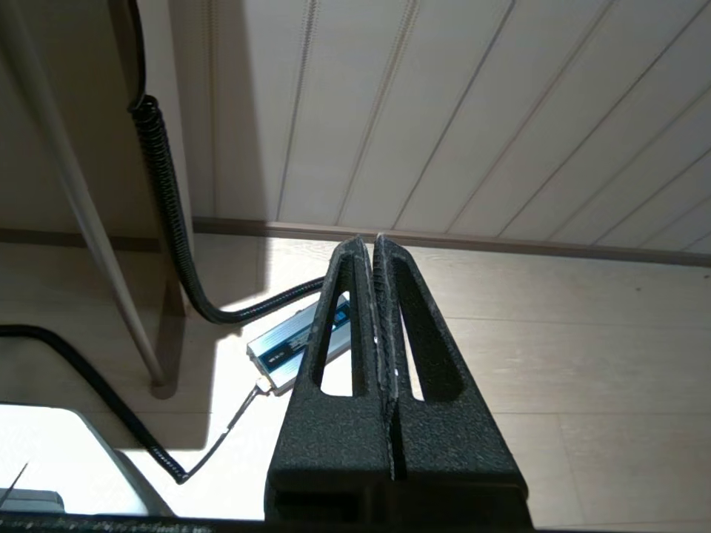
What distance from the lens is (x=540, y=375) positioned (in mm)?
1042

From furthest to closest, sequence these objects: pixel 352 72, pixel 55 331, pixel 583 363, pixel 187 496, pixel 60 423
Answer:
pixel 583 363 → pixel 55 331 → pixel 187 496 → pixel 352 72 → pixel 60 423

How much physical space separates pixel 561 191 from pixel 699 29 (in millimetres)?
392

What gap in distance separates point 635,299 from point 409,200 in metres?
0.613

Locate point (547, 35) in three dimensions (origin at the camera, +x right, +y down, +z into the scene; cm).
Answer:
(26.8, -32.2, 67.6)

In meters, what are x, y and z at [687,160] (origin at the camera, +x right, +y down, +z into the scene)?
(0.641, -0.206, 0.947)

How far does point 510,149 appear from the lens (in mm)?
897

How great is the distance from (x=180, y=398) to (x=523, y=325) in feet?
2.443

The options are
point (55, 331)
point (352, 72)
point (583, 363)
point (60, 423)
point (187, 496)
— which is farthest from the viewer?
point (583, 363)

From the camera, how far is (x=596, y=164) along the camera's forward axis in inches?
37.41

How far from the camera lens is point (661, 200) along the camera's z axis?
1.073 meters

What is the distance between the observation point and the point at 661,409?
3.502 ft

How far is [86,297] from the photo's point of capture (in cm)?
95.5

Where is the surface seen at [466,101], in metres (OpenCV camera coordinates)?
(0.181, -0.268, 0.781)

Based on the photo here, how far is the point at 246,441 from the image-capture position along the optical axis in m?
0.878

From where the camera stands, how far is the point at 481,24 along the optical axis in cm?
65.2

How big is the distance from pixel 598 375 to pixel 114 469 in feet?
3.190

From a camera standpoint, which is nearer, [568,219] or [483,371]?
[483,371]

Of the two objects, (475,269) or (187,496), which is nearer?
(187,496)

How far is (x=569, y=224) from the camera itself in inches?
45.44

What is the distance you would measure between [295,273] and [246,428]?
1.092 ft

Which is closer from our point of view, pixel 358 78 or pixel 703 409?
pixel 358 78

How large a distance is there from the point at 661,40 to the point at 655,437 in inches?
31.22
